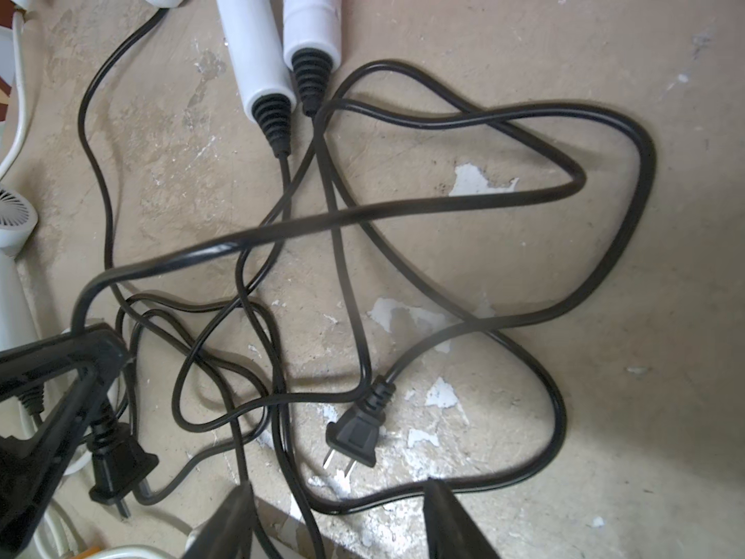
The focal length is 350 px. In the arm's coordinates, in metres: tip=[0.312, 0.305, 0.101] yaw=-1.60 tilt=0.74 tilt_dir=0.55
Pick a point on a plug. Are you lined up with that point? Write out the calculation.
Plug: pixel (354, 433)
Going straight down, the gripper lands at: (418, 439)
Gap right in the picture: about -0.029 m
Gap up in the picture: about 0.001 m
Picture right, in the arm's axes = (cos(yaw), sin(yaw)) = (cos(-1.60), sin(-1.60)) = (-0.029, -1.000)
Picture up, in the arm's axes = (-sin(yaw), cos(yaw)) = (1.000, -0.029)
Move = gap right * picture right + gap up * picture up = -0.029 * (-0.029, -1.000) + 0.001 * (1.000, -0.029) = (0.002, 0.029) m
New position = tip + move = (0.312, 0.305) + (0.002, 0.029) = (0.314, 0.334) m
Length of the move = sqrt(0.002^2 + 0.029^2) = 0.029 m
Lined up (within 0.02 m)? 0.029 >= 0.02, so no
